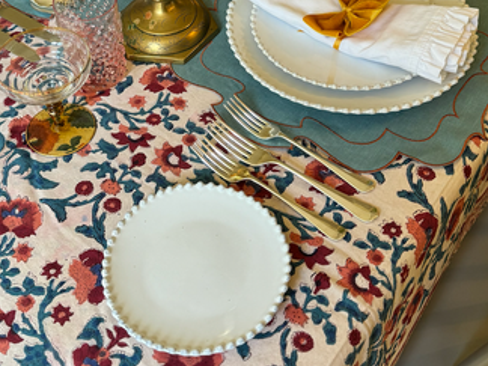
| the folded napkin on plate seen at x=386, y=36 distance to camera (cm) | 110.8 |
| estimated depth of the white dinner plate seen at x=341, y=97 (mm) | 1090 |
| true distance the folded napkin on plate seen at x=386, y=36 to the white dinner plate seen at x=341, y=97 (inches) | 3.5 |
